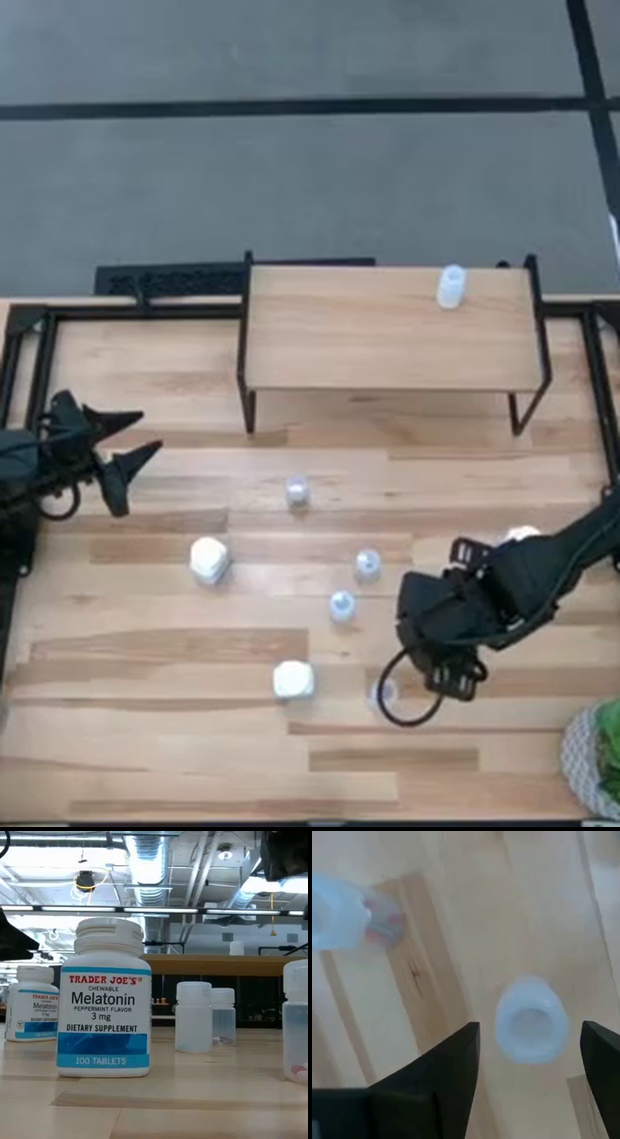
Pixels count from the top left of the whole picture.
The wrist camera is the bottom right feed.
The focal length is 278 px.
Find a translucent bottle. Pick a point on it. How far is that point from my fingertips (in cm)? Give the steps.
Where the fingertips would meet: at (533, 1034), depth ≈ 10.9 cm
Translucent bottle: at (527, 1021), depth ≈ 11.8 cm
Forward = object depth - fingertip depth = 11.8 - 10.9 = 0.9 cm
Right of the fingertips ≈ -0.2 cm
Down from the fingertips ≈ -0.4 cm
Total distance = sqrt(forward^2 + right^2 + down^2) = sqrt(0.9^2 + (-0.2)^2 + (-0.4)^2) = 1.0 cm
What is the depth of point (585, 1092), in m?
0.186
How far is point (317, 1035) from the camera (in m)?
0.187
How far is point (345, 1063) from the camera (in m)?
0.190
